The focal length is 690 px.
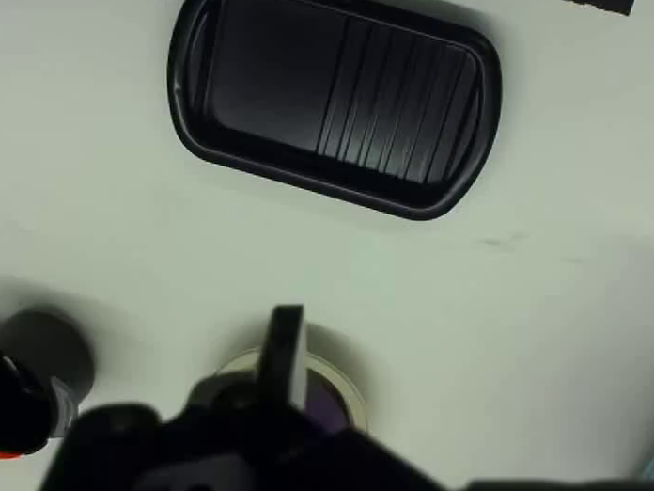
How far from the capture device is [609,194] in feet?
1.789

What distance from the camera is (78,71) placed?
588mm

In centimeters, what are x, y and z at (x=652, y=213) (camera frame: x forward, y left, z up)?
(54.5, -26.2, 2.5)

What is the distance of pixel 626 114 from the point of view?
52.0 centimetres

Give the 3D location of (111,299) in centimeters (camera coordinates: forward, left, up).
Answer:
(67.2, 20.7, -5.2)

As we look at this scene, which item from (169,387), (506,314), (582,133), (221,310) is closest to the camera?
(582,133)

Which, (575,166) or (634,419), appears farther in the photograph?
(634,419)

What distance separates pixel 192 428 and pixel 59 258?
594 millimetres

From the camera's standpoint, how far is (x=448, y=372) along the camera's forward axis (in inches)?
25.00

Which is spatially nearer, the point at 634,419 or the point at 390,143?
the point at 390,143

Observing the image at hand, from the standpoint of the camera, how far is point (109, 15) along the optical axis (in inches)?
22.17

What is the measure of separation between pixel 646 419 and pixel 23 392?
0.597 m

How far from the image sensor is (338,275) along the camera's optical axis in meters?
0.617

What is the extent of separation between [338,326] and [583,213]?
0.779ft

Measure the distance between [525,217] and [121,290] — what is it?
379 mm

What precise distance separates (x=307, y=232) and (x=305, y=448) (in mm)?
512

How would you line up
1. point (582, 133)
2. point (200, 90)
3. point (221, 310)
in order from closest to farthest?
point (582, 133)
point (200, 90)
point (221, 310)

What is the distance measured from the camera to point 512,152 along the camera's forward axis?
546mm

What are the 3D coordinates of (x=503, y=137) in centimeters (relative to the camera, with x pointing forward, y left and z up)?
(54.4, -14.0, 8.6)

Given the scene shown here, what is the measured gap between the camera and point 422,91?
0.534 m

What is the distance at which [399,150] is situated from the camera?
55.6 cm

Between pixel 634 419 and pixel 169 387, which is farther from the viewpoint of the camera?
pixel 169 387

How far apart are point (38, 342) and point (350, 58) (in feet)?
1.238
